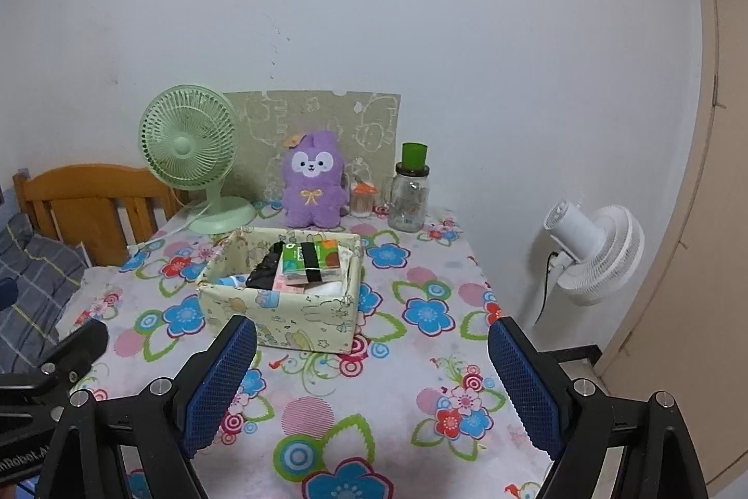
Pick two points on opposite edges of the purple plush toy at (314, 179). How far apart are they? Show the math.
Real span ≈ 12.6 cm
Opposite edges: (284, 179), (340, 179)
Apparent span = 340 - 284 = 56 px
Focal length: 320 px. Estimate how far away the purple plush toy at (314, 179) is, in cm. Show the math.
Distance from the camera = focal length × real span / apparent span = 320 × 12.6 / 56 = 72.0 cm
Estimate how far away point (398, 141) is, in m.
0.744
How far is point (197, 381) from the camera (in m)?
0.073
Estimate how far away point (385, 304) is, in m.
0.488
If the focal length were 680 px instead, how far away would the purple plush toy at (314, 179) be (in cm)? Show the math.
Distance from the camera = focal length × real span / apparent span = 680 × 12.6 / 56 = 153.0 cm
